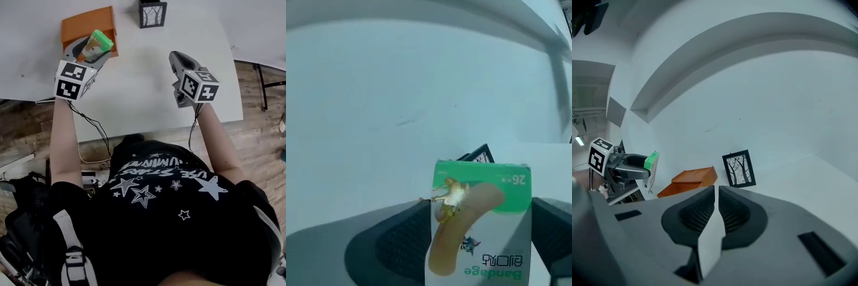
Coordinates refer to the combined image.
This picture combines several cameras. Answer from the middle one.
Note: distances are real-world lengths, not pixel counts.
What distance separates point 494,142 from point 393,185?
470 millimetres

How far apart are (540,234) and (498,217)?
0.03 metres

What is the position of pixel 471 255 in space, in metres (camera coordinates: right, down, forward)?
(0.021, 0.072, 0.077)

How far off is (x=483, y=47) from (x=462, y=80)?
9.88 inches

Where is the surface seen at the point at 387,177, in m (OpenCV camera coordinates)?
(-0.117, 0.094, 0.414)

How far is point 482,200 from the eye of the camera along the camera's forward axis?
0.08 metres

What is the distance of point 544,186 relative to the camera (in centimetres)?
35.3

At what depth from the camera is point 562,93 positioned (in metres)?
1.33

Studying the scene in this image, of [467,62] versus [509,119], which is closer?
[467,62]

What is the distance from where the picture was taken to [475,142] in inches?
22.08

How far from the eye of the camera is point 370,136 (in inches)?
15.37

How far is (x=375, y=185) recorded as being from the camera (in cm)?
39.9

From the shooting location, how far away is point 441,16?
1.481ft

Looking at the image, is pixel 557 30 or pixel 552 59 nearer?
pixel 557 30

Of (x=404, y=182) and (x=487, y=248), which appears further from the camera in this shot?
(x=404, y=182)

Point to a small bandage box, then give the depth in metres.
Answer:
[482,232], 0.077 metres

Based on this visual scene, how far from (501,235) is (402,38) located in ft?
1.70

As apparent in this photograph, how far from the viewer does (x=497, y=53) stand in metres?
0.61
